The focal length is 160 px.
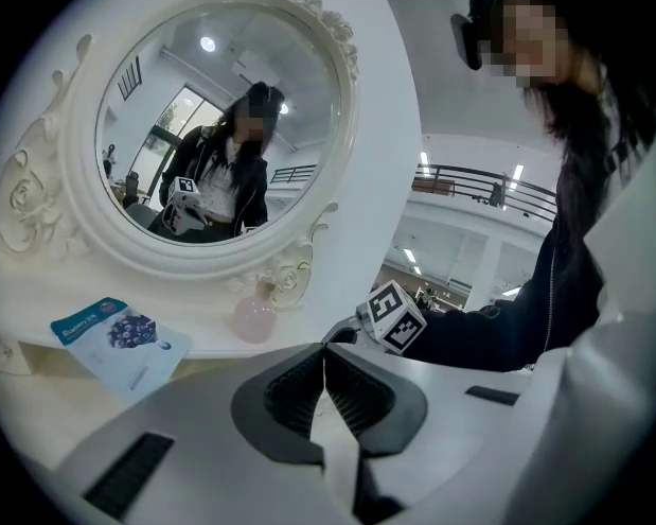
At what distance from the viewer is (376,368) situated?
0.213 feet

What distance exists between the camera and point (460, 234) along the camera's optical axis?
7.755 ft

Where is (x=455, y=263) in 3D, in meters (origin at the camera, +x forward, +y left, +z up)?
(3.444, -3.239, -0.024)

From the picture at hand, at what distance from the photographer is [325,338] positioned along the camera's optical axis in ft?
0.943

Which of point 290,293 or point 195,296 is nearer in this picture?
point 195,296

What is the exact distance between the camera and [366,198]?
0.537 meters

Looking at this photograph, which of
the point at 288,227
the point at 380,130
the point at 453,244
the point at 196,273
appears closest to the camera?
the point at 196,273

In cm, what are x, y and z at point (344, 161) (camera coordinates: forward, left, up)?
(37.4, -4.4, 26.2)

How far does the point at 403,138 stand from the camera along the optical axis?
2.016ft

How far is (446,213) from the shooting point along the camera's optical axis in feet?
7.492

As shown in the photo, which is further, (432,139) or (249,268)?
(432,139)

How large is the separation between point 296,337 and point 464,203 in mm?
3140

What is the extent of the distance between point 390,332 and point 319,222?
29.3cm

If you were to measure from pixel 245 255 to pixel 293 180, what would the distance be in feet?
0.648

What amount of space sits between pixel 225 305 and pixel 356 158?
50.4cm

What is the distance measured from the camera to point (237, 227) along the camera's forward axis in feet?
0.945

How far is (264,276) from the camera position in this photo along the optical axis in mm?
332

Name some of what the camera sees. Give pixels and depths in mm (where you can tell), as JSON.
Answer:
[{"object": "oval mirror", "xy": [209, 130]}, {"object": "blue-and-white sachet", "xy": [119, 343]}, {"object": "round pink bottle", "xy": [252, 319], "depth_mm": 238}]
